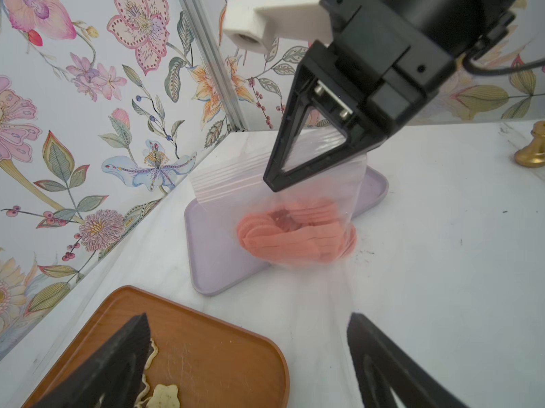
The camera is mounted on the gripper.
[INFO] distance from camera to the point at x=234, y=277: 30.8 centimeters
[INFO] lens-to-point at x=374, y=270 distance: 26.8 centimeters
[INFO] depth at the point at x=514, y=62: 38.4 centimeters
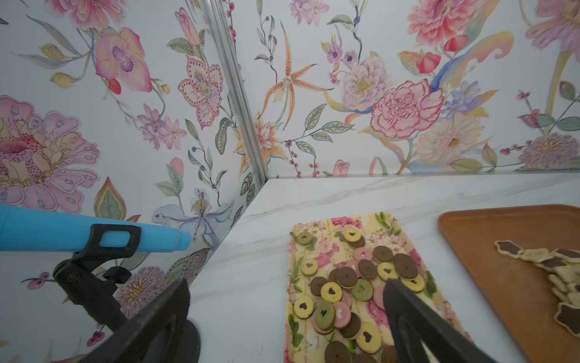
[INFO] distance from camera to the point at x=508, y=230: 33.5 centimeters
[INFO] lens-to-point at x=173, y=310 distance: 8.4 centimeters
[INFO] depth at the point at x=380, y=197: 48.3 centimeters
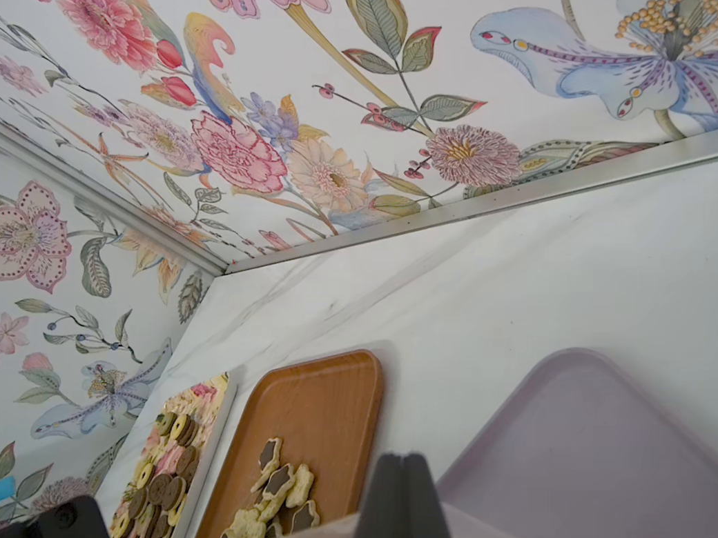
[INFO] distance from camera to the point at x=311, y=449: 42.5 centimeters
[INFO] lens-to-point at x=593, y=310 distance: 27.3 centimeters
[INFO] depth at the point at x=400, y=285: 44.8 centimeters
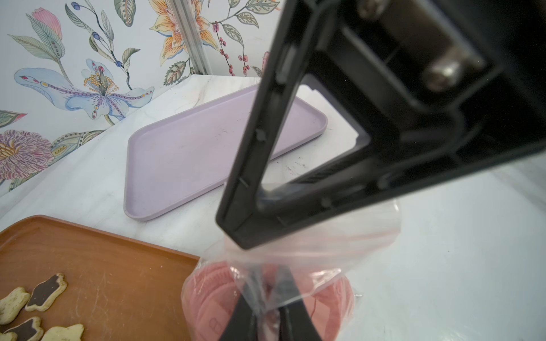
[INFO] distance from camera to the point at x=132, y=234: 22.0 centimeters
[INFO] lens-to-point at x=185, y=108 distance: 42.8 centimeters
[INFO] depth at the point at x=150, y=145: 33.6 centimeters
